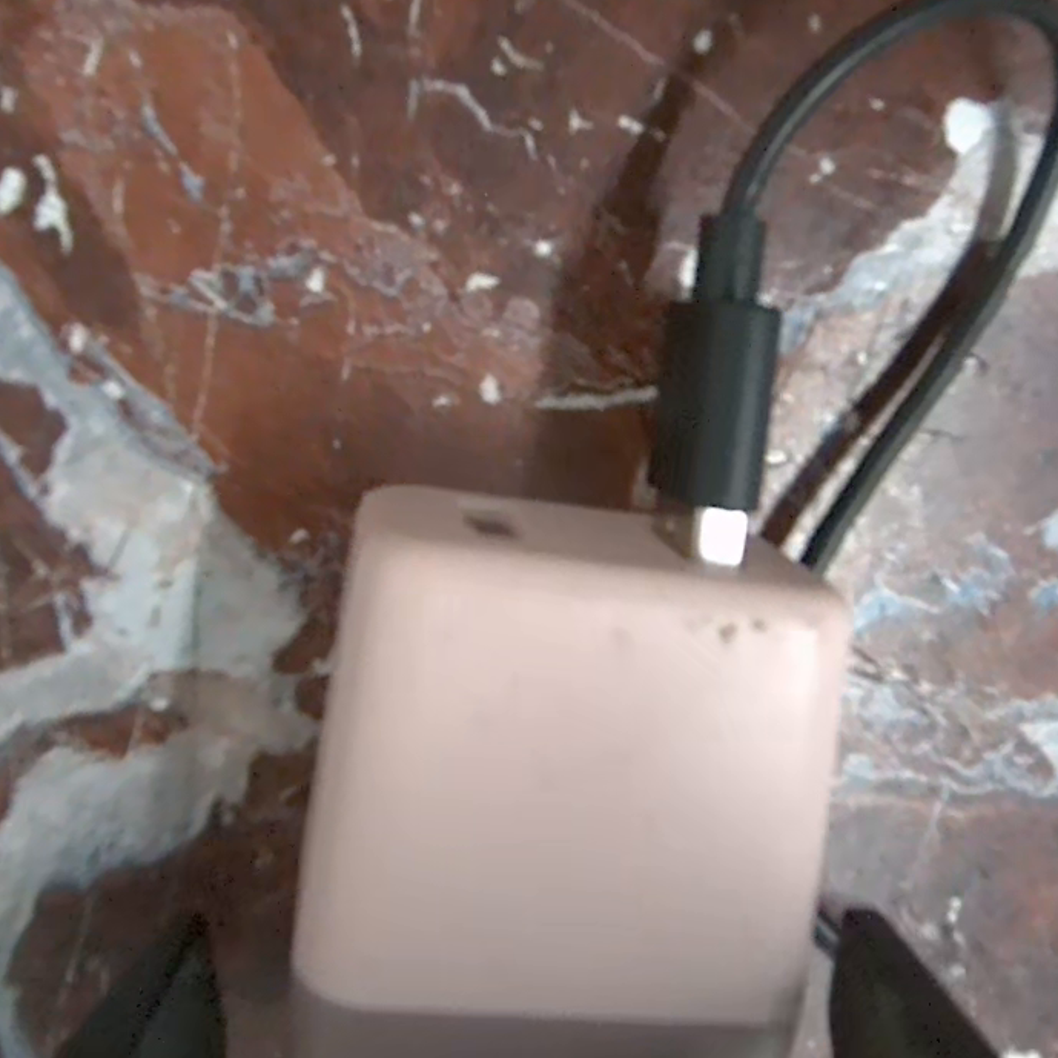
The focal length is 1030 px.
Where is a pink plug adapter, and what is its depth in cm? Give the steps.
Position in the image: (578, 747)
Opposite edges: (311, 814), (819, 874)
Apparent size = √((819 − 311)² + (874 − 814)²) = 512 px
Physical size ≈ 4.1 cm
Depth = focal length × physical size / apparent size = 1030 × 4.1 / 512 = 8.2 cm
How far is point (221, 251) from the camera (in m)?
0.094
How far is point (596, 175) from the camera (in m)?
0.099
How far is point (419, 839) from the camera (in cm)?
7.8
